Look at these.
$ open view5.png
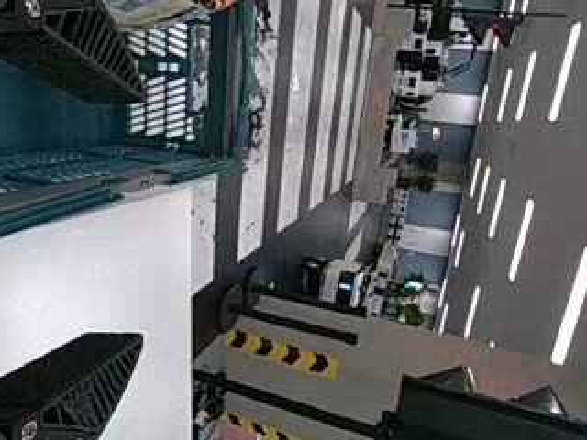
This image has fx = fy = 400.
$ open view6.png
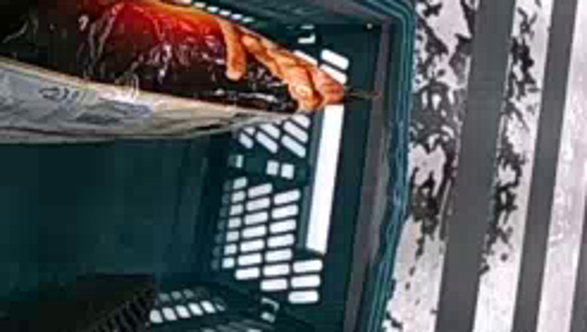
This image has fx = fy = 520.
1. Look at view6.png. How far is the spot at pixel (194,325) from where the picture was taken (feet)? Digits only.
1.0
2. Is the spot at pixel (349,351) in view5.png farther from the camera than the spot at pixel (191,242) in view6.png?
yes
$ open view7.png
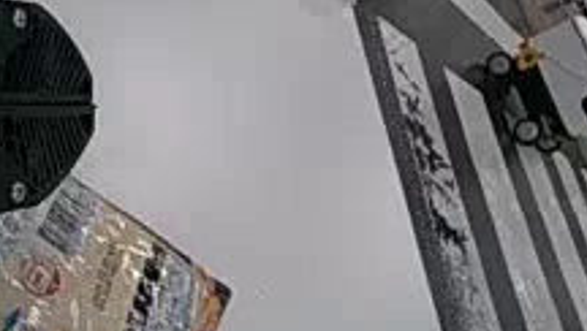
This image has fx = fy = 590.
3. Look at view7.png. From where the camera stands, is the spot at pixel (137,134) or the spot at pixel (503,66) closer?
spot at pixel (137,134)
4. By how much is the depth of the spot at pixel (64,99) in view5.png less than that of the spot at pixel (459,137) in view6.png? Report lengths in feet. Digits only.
5.3
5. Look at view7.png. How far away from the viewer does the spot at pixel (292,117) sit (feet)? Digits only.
1.6
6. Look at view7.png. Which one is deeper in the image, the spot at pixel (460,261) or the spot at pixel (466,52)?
spot at pixel (466,52)
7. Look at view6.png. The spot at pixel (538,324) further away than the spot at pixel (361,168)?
yes
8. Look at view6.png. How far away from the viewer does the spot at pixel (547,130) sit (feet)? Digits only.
8.4
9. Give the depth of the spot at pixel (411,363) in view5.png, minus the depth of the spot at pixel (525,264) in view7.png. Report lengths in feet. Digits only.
-2.0
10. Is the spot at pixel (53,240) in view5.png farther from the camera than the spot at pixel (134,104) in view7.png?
yes
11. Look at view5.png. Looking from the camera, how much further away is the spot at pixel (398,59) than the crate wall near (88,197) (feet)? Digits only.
27.3
